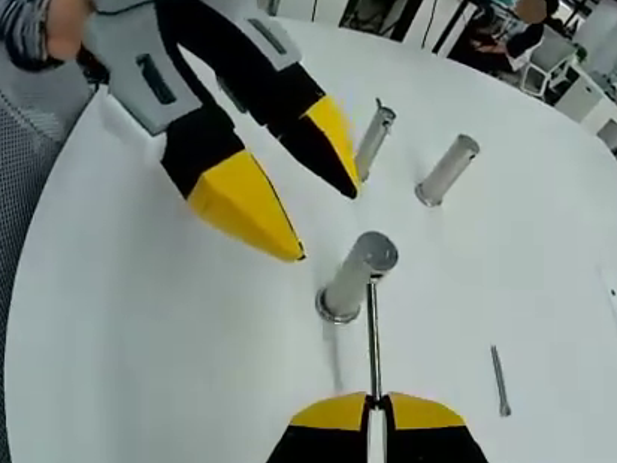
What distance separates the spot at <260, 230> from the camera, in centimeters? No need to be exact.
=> 11 cm.
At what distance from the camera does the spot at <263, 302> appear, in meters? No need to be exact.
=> 0.17 m.
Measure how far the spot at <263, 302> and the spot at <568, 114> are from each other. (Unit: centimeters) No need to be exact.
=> 348 cm.
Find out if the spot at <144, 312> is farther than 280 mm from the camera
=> No.
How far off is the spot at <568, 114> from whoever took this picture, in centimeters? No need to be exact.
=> 220 cm.
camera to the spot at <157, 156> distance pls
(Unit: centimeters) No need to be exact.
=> 22 cm.
